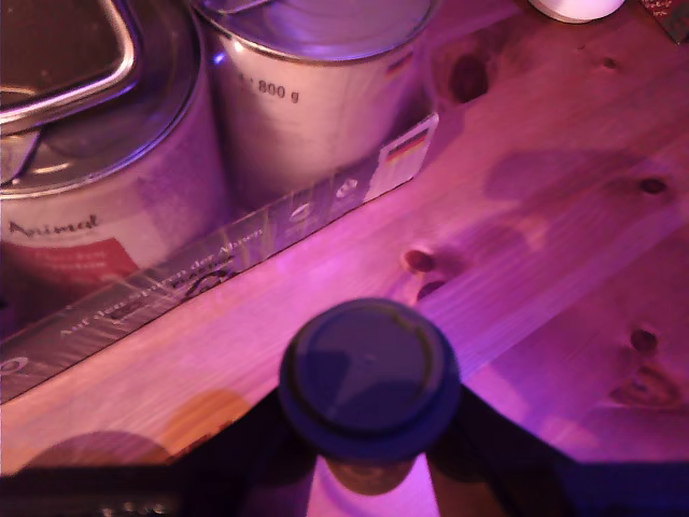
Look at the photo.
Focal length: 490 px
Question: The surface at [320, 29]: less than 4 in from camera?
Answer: no

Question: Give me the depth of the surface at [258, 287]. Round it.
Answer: 10 in

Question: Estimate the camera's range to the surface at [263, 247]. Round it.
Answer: 9 in

